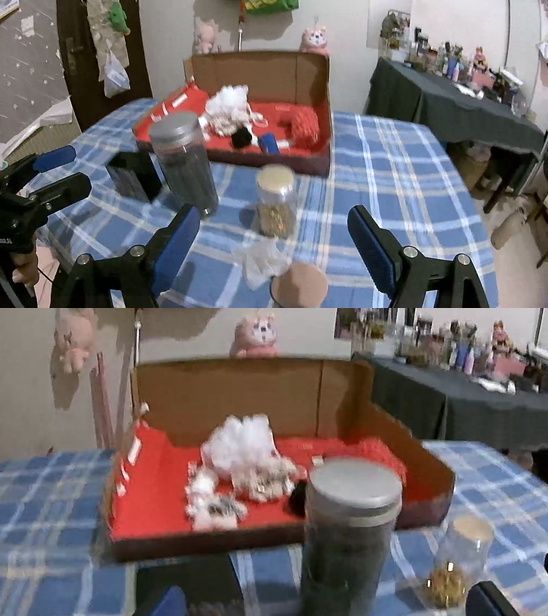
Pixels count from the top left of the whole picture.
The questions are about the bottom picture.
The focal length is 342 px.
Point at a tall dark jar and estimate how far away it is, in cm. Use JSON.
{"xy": [346, 546], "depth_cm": 19.7}
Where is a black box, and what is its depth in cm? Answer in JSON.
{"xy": [207, 613], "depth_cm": 18.9}
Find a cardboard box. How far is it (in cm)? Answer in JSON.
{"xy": [413, 462], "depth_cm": 42.4}
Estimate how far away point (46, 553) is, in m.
0.259
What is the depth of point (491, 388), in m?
1.149
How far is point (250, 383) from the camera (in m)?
0.484
